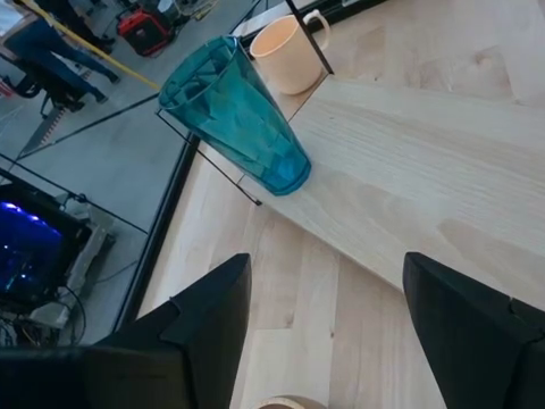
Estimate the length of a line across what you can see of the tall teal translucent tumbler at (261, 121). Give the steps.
Real span ≈ 16.1 cm
Edge pixels: (184, 60), (309, 160)
Apparent span = √((309 − 184)² + (160 − 60)²) = 160 px
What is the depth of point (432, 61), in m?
0.47
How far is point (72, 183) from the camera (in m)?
3.06
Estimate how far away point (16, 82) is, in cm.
427.5
